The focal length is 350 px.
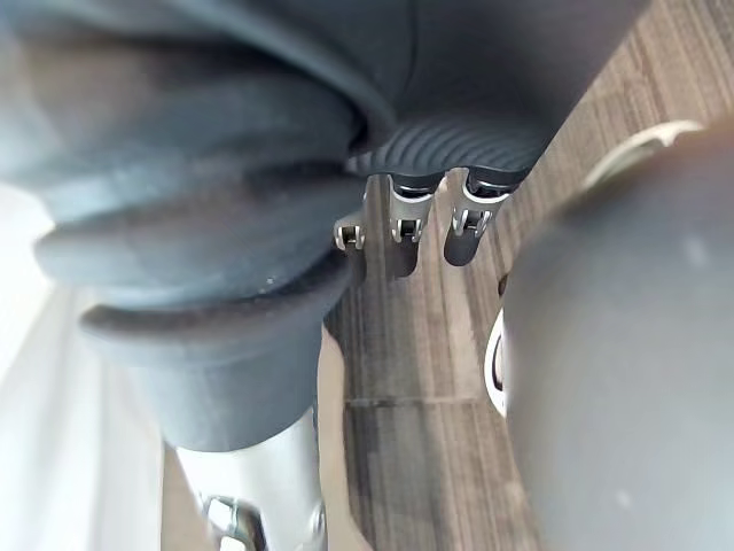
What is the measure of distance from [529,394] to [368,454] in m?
0.518

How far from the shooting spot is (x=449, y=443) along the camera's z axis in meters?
0.516

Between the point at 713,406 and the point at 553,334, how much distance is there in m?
0.036

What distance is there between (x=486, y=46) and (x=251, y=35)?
38mm

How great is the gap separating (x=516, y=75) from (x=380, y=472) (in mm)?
579

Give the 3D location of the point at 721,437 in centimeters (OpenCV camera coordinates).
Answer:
(8.2, 3.3, 7.5)

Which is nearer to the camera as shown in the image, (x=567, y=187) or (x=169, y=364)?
(x=169, y=364)

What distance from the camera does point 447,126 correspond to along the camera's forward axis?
7.3 cm

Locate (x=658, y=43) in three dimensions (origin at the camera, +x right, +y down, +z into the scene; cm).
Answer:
(47.3, -38.9, 52.8)

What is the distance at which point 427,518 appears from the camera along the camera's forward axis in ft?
1.659

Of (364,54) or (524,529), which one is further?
(524,529)

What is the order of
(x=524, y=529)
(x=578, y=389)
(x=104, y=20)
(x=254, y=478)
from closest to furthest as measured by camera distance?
1. (x=104, y=20)
2. (x=254, y=478)
3. (x=578, y=389)
4. (x=524, y=529)

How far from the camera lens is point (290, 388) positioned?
0.061 metres

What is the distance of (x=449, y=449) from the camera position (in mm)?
514

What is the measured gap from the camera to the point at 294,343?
0.058 meters

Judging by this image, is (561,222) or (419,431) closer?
(561,222)

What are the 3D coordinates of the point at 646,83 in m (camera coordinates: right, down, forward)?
(0.443, -0.319, 0.522)

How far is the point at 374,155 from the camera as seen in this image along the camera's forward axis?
0.250ft

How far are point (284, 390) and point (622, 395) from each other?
0.242 ft

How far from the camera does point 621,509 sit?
8.8 centimetres

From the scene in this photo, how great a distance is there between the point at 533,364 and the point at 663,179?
0.201 feet

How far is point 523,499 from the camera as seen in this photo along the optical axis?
18.57 inches

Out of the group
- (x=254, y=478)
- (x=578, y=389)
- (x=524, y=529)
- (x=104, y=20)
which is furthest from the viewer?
(x=524, y=529)
